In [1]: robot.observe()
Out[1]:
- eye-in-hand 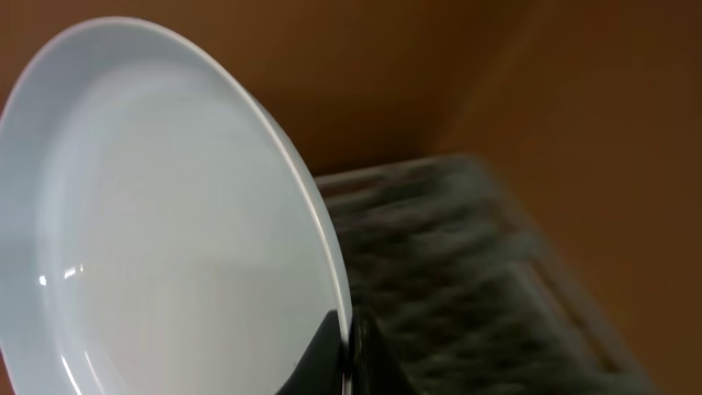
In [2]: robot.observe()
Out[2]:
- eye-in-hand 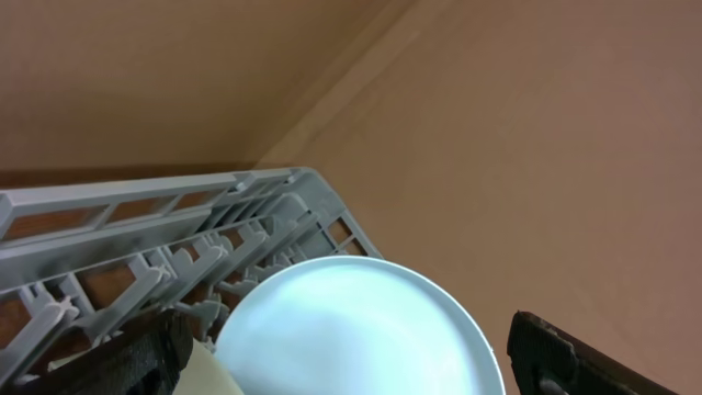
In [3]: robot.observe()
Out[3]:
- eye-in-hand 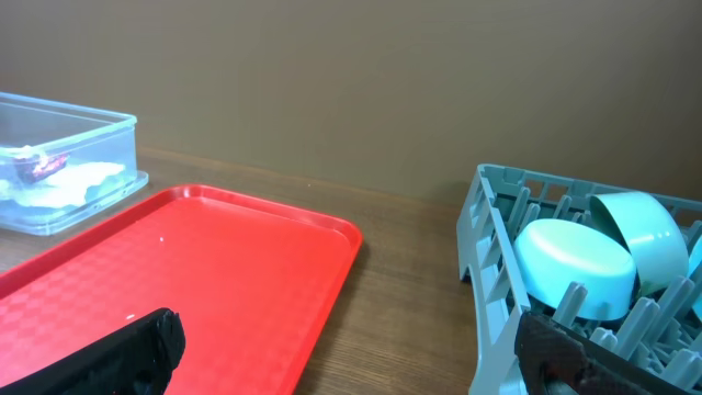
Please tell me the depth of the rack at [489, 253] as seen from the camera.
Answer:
350 mm
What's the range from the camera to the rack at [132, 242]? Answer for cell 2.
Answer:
261 mm
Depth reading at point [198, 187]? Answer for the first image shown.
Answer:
118 mm
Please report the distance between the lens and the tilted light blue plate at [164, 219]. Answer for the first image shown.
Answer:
127 mm
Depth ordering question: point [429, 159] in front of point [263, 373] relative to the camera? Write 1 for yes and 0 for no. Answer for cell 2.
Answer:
0
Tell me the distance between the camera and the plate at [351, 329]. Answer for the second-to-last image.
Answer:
232 mm
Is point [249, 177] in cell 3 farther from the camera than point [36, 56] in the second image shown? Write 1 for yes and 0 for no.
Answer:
1
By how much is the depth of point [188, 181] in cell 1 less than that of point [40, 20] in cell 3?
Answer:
525 mm
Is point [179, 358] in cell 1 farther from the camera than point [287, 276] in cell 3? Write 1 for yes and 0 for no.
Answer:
0
